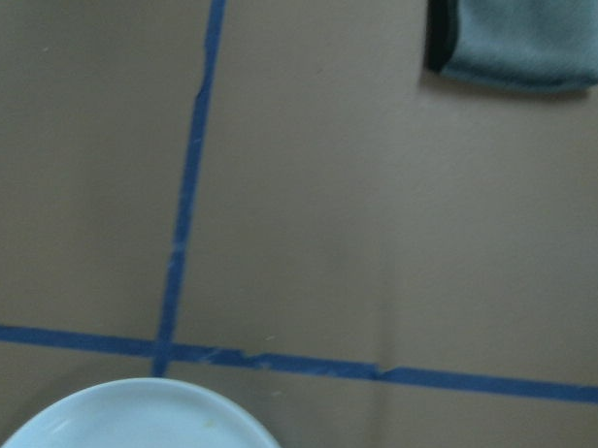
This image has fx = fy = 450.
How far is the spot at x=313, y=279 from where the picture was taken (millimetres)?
308 millimetres.
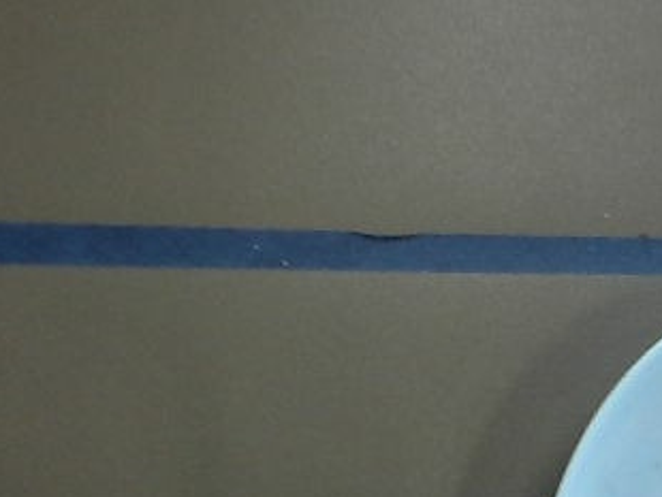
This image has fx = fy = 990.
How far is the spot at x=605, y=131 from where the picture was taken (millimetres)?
257 millimetres.
